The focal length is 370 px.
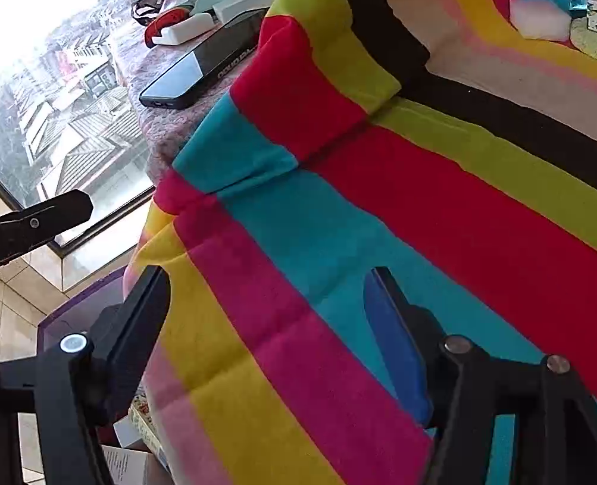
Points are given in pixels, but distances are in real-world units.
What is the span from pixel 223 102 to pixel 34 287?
127.7 centimetres

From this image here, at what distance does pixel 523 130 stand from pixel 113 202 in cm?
142.3

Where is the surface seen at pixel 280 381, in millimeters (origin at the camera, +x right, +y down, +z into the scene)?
(-8, 71, 177)

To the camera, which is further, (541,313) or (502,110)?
(502,110)

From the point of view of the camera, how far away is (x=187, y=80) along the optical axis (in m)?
0.264

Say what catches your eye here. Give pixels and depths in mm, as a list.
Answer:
- white sponge (537, 18): 253 mm

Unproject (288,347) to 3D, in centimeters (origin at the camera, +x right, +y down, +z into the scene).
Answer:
(-0.4, 5.5, 18.7)

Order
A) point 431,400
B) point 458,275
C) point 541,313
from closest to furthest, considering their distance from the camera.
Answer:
point 431,400 < point 541,313 < point 458,275

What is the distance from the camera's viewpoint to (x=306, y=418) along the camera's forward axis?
161 mm

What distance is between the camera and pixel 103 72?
98.7 cm

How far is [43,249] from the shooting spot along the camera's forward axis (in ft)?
3.884

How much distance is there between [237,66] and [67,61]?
1025 millimetres

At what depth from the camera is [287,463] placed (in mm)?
149

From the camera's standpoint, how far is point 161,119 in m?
0.261

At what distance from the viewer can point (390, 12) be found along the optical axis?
0.809ft

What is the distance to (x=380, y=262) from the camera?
7.85 inches
